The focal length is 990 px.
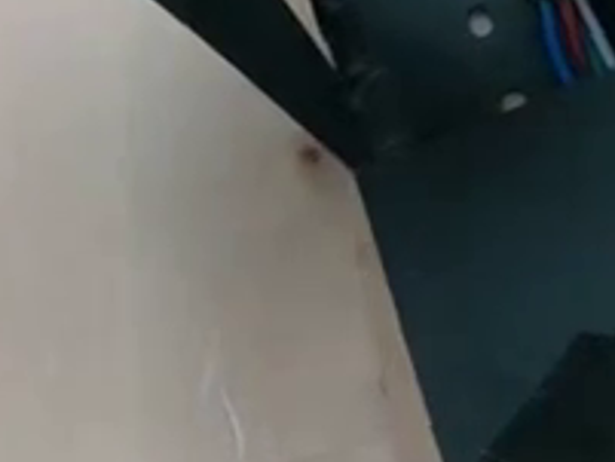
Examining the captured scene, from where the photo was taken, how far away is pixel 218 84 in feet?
0.768

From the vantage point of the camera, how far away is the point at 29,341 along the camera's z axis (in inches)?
8.80

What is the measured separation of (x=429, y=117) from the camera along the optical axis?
0.161 m

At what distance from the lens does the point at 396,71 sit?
0.167m

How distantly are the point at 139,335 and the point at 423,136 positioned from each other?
0.270ft

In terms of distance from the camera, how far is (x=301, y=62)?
0.525 ft

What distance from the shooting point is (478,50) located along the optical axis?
0.164m

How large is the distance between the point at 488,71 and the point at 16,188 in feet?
0.414

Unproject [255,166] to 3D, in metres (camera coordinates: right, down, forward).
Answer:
(-0.010, -0.014, 0.220)

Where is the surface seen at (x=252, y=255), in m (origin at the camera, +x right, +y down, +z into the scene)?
(-0.010, 0.005, 0.211)

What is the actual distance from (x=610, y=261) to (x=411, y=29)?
5.7 centimetres

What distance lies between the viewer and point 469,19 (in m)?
0.170

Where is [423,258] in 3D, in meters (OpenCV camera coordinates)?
(0.018, 0.004, 0.149)

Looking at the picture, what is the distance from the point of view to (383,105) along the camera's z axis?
0.165 metres

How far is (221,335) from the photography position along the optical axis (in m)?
0.205
